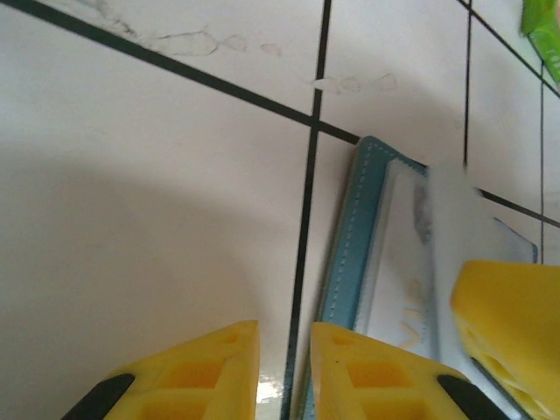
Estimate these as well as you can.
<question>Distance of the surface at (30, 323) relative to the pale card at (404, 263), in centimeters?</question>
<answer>About 11.7 cm.</answer>
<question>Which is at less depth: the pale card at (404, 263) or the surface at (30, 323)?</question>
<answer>The surface at (30, 323).</answer>
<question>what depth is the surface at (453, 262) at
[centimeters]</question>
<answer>About 13.1 cm.</answer>
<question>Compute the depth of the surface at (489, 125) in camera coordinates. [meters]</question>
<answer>About 0.194 m.</answer>
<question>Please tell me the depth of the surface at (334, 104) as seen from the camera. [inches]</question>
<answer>About 4.9 in.</answer>
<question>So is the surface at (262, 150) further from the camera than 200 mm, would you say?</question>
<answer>No.</answer>
